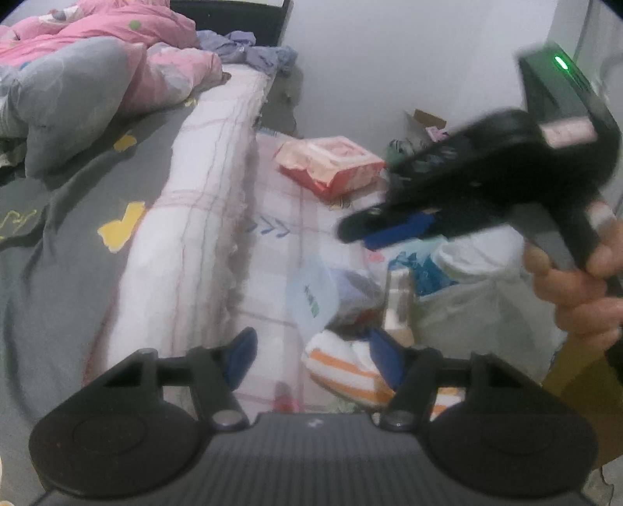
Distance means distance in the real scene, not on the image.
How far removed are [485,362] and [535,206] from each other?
0.09m

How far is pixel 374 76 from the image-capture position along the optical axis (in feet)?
5.06

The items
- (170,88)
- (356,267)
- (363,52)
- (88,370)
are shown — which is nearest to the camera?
(88,370)

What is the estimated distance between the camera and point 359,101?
166.0 cm

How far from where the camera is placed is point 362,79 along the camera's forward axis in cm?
155.7

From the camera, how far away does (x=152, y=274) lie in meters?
0.17

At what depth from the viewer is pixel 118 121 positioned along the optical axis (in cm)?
35.6

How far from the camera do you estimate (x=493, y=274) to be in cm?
24.5

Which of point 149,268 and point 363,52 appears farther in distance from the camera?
point 363,52

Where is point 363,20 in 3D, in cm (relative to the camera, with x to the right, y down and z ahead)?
(27.5, -147.7, 127.3)

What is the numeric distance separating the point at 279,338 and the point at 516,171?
7.90 inches

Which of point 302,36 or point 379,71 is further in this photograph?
point 379,71

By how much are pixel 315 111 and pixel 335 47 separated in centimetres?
45.4

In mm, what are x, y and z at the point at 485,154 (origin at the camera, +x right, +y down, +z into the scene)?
(72, -48, 104)

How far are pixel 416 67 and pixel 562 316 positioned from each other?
195.2 centimetres

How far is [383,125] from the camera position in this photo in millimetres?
1775

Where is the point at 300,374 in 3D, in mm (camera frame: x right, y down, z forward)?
(-13, 83, 211)

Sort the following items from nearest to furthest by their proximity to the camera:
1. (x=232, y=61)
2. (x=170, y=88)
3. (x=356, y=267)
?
(x=356, y=267) → (x=170, y=88) → (x=232, y=61)

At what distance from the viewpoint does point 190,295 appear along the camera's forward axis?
17.6 centimetres

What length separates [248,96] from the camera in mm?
593

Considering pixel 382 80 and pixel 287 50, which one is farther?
pixel 382 80

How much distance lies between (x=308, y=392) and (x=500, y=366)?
0.15 metres

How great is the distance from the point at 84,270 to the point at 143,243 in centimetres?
4.9
